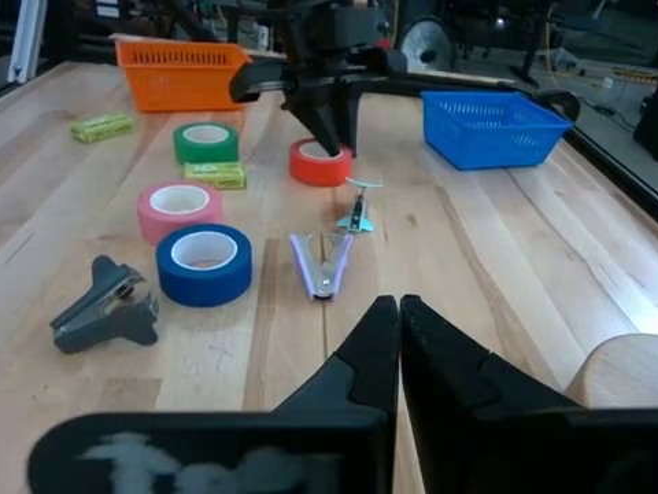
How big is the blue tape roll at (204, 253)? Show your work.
Physical size ≈ 5.6 cm
Edge pixels: (158, 265), (251, 265)
Apparent size = 251 − 158 = 93 px
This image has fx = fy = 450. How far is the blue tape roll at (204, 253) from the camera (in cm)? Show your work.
Depth = focal length × physical size / apparent size = 450 × 5.6 / 93 = 27.1 cm
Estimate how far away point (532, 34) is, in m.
3.629
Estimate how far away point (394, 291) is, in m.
0.323
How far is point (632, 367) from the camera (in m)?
0.249
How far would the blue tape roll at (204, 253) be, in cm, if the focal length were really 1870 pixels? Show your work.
Depth = focal length × physical size / apparent size = 1870 × 5.6 / 93 = 112.6 cm
